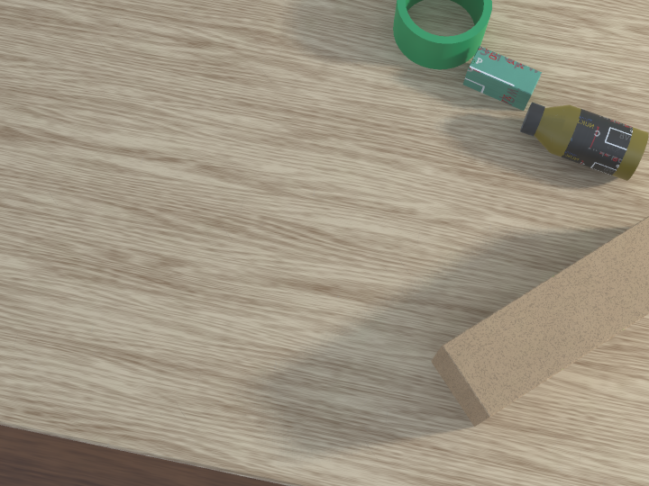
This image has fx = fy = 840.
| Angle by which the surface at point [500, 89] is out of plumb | 0 deg |
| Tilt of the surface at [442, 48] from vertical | 1 deg |
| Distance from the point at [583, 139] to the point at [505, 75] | 4 inches |
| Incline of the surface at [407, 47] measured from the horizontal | 90 deg |
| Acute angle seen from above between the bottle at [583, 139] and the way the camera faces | 68 deg |
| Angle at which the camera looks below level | 71 deg |
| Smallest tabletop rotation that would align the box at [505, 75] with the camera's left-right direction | 27 deg |
